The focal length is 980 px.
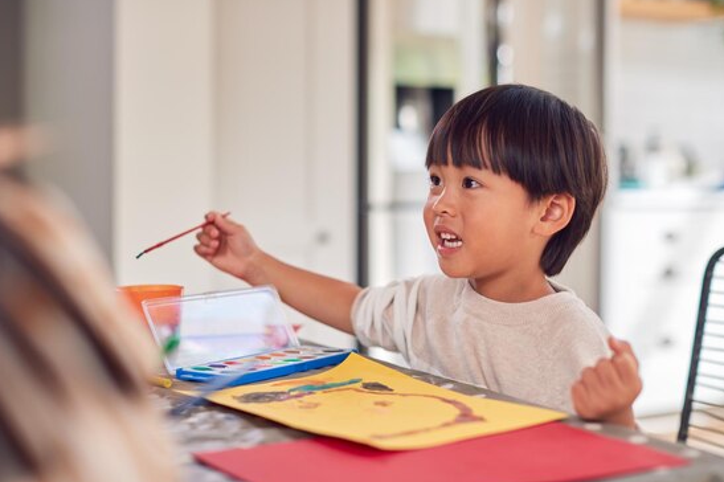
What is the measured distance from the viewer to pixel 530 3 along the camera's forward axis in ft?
12.5

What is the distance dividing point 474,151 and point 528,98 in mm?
107

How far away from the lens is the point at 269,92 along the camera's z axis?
341 cm

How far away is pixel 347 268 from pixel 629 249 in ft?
3.64

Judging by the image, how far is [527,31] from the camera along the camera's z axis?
12.5 feet

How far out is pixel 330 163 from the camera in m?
3.53

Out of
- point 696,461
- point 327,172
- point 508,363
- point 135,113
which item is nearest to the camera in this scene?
point 696,461

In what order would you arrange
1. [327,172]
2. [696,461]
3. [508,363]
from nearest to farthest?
1. [696,461]
2. [508,363]
3. [327,172]

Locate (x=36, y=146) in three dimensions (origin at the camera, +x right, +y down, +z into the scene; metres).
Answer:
(-0.14, -0.04, 0.41)

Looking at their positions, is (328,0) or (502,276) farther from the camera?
(328,0)

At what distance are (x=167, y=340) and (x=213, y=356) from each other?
59 millimetres

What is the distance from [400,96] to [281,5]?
1.83 ft

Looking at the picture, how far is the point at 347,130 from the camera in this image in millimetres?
3564

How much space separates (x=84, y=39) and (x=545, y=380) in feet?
8.09

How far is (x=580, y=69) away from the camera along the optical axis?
3.82 m

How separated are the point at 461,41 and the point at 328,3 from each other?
598 mm

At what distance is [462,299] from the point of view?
1.40 metres

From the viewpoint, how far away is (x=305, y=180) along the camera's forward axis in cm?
349

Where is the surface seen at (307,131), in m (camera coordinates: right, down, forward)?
(-0.19, -0.39, 3.49)

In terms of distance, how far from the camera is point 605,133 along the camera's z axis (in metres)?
3.76

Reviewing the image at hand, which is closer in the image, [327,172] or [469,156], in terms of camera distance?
[469,156]

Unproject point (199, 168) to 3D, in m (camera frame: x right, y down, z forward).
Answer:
(-0.52, -0.23, 3.14)
